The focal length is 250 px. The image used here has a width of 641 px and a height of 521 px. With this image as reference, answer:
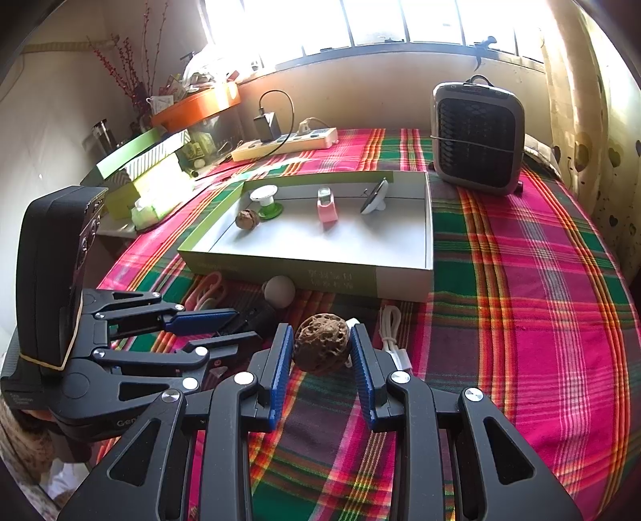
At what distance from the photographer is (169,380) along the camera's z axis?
0.096 m

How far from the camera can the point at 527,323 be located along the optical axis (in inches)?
5.17

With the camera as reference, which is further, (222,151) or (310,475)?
(222,151)

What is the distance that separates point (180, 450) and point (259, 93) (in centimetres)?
80.5

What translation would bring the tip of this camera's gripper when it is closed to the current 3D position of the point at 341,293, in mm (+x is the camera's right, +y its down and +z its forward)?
(16, -17, 62)

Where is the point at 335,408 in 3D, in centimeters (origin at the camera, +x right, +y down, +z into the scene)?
(1.0, 8.5, 13.3)

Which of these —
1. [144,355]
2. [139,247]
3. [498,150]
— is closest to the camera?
[144,355]

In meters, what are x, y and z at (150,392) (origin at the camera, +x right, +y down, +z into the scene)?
(-0.081, 0.060, 0.087)

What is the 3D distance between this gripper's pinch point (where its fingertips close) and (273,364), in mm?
47

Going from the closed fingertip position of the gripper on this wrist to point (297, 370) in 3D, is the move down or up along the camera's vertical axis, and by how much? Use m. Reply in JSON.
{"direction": "down", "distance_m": 0.032}

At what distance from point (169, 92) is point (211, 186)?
1.277ft

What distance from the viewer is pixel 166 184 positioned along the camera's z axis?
41.8 cm

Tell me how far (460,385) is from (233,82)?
32.37 inches

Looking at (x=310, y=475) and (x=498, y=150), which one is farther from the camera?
(x=498, y=150)

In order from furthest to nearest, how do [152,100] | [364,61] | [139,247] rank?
[152,100] > [364,61] > [139,247]

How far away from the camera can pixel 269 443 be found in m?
0.123

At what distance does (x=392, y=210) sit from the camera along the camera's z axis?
254 mm

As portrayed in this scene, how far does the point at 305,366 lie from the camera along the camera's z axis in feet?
0.355

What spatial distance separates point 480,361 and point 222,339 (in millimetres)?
168

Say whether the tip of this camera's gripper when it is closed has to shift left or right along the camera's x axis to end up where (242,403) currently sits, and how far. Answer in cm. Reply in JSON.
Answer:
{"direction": "left", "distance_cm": 2.6}

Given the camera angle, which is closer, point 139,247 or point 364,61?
point 139,247

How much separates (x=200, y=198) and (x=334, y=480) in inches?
18.51

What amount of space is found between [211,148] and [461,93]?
642 mm

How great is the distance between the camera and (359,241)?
231 millimetres

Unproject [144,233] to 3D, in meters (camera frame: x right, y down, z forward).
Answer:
(-0.340, -0.068, 0.392)

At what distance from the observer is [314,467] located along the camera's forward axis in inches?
4.25

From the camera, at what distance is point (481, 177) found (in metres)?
0.231
